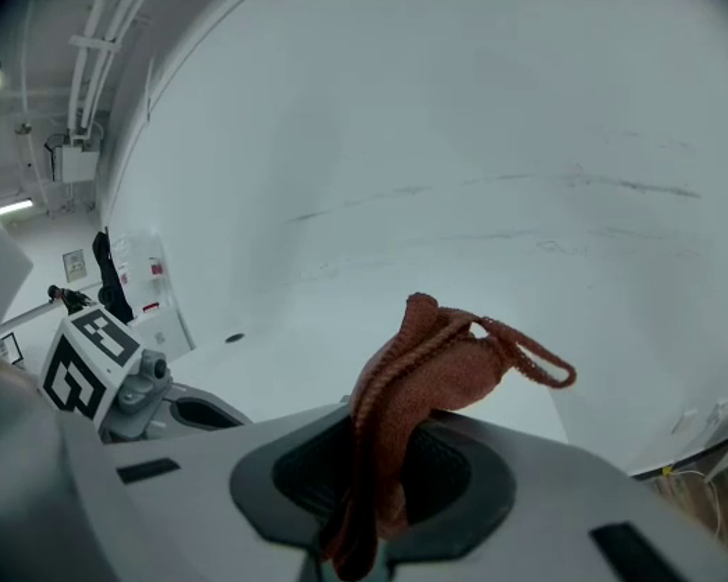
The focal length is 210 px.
Give the depth of the rust-red knitted cloth at (428, 383) relative to the camera. (in centimeters) No need to be exact.

about 8 cm

camera to the point at (262, 307) longer than camera to the point at (421, 423)?

yep

Need the closer of the point at (364, 329) and the point at (223, 152) to the camera.

the point at (364, 329)

How much distance separates the camera from the point at (429, 159)? (in centimeters) No need to be exact.

about 37 cm

